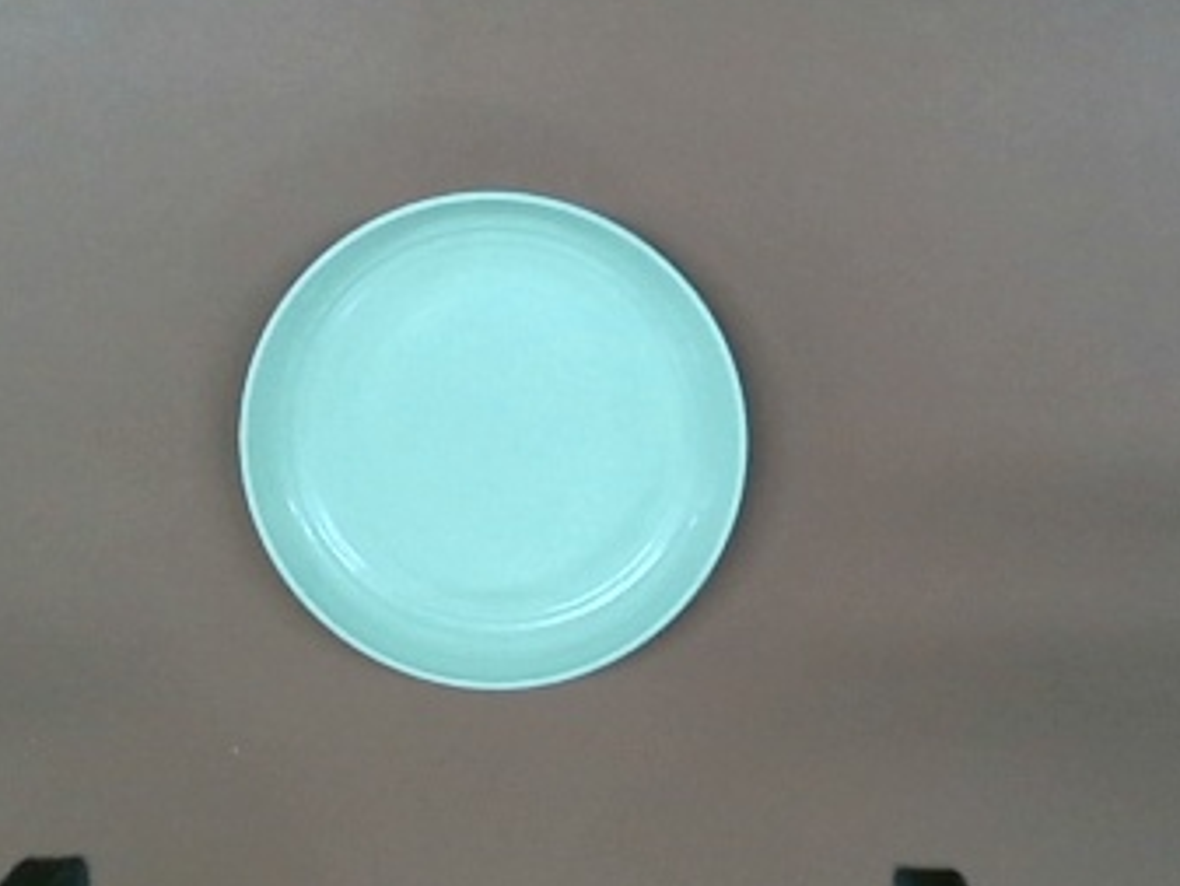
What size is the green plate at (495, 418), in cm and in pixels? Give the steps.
Real size ~ 19.7 cm
Edge pixels: (243, 441), (744, 441)
Size in pixels = 744 - 243 = 501 px
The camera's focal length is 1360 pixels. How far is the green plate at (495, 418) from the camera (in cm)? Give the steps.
Distance from the camera = focal length * real size / size in pixels = 1360 * 19.7 / 501 = 53.5 cm
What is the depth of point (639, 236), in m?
0.541
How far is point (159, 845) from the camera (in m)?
0.590
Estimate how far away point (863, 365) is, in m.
0.549
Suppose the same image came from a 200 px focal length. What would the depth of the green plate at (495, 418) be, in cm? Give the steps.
Distance from the camera = focal length * real size / size in pixels = 200 * 19.7 / 501 = 7.9 cm
